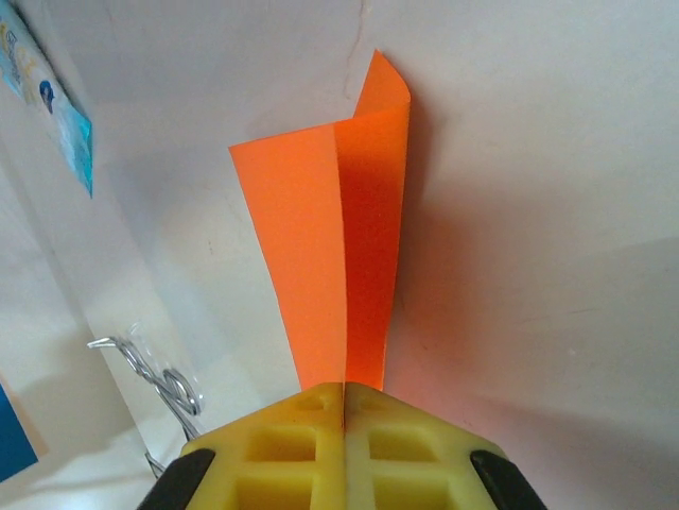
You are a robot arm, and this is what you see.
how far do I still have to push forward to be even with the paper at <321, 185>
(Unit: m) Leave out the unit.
0.043

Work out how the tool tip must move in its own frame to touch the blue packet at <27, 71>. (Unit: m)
left 0.228 / up 0.056 / forward 0.254

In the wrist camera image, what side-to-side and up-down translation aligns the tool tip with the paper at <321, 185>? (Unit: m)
left 0.006 / up 0.038

